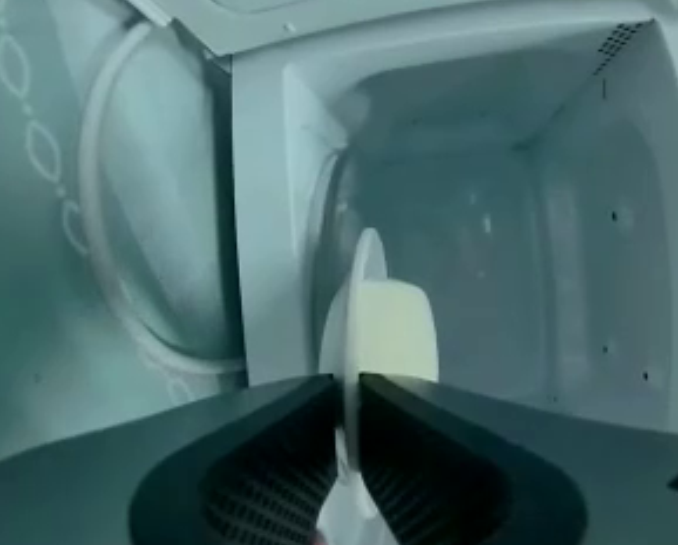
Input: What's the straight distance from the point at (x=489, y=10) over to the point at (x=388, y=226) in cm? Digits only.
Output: 28.4
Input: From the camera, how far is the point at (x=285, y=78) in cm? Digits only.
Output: 14.7
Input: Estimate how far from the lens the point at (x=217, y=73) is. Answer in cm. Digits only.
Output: 16.3
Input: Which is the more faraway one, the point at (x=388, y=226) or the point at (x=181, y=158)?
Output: point at (x=388, y=226)
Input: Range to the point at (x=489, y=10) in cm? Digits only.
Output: 11.7
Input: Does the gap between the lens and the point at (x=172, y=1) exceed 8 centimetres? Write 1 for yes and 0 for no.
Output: 1
